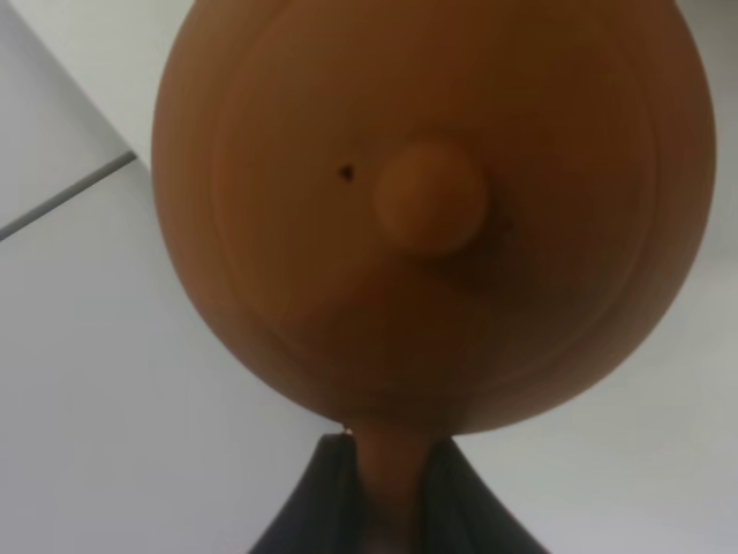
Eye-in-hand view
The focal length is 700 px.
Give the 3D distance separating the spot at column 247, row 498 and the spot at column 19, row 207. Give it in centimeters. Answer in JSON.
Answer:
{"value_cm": 16.6}
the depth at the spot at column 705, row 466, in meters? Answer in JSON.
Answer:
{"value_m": 0.241}
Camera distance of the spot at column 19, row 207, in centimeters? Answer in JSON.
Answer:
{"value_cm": 28.3}
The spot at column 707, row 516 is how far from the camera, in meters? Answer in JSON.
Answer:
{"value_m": 0.256}
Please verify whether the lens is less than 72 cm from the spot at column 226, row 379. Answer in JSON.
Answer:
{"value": true}
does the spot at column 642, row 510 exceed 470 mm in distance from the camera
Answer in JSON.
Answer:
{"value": false}
